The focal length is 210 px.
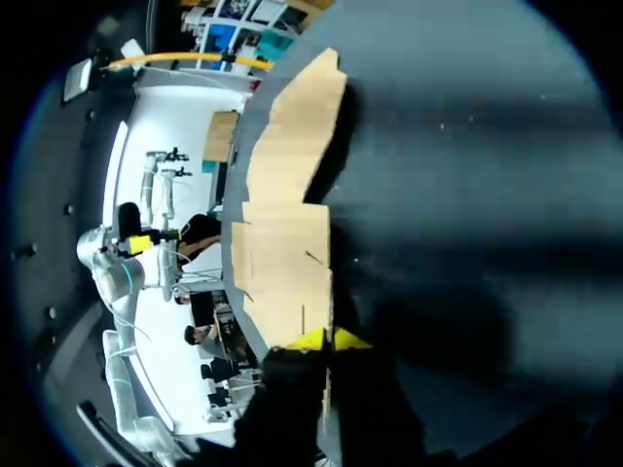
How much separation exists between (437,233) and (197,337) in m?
2.72

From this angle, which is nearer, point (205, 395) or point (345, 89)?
point (345, 89)

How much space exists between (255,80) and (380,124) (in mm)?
3716

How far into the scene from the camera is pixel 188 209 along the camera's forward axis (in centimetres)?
249.9

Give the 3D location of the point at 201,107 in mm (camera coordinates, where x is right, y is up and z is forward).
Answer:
(-2020, 2302, 2232)

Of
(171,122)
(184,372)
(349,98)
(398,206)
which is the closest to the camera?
(398,206)

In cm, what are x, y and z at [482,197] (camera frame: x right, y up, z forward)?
(6.8, 2.3, 6.7)

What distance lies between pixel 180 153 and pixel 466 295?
3469 millimetres

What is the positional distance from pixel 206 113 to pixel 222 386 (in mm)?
4917

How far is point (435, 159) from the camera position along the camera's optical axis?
8.4 cm

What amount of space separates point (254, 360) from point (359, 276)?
8.699ft

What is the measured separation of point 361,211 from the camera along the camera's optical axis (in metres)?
0.13

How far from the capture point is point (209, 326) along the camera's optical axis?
2034 mm

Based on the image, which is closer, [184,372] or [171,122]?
[171,122]

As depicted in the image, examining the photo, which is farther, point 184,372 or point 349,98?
point 184,372

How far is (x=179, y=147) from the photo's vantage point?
2.22 metres

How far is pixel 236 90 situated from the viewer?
2321 mm

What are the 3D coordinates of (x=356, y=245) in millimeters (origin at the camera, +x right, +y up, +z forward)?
(20, 3, 133)

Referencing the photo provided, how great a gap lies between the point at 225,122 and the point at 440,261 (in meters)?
1.43

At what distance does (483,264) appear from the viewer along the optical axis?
0.07 m

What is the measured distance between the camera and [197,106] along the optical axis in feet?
7.17

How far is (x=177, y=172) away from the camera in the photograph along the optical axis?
1.60m

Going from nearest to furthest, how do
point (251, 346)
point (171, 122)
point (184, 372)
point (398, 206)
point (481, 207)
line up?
1. point (481, 207)
2. point (398, 206)
3. point (251, 346)
4. point (171, 122)
5. point (184, 372)
